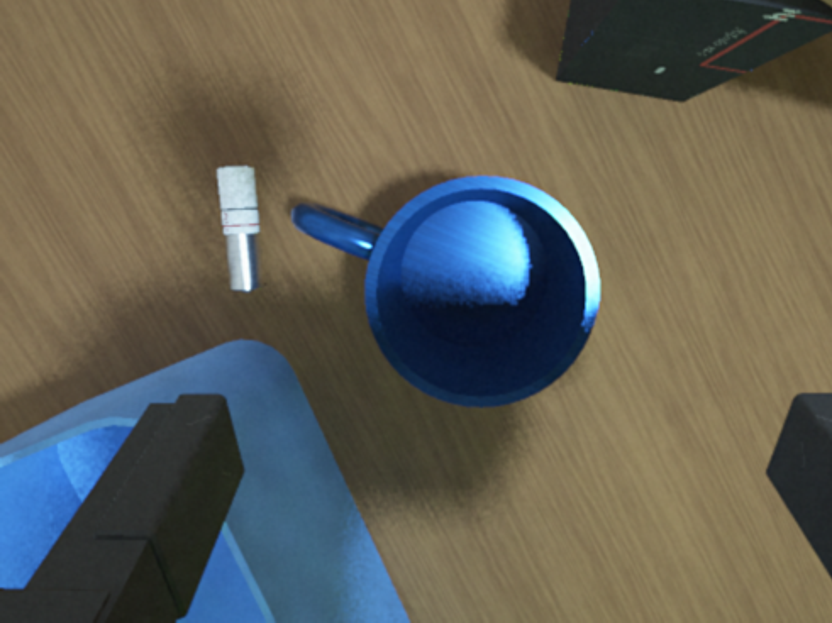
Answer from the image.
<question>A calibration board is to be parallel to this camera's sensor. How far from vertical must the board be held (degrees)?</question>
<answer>approx. 80 degrees</answer>
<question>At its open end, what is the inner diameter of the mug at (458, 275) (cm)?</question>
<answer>approx. 6.7 cm</answer>
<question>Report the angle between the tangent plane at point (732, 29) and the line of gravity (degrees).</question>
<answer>approx. 0 degrees</answer>
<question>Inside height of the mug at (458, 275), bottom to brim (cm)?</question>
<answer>approx. 5.9 cm</answer>
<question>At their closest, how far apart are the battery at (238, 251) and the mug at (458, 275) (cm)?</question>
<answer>approx. 3.0 cm</answer>
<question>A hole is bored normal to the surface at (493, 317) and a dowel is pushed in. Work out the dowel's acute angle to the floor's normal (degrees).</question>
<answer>approx. 0 degrees</answer>
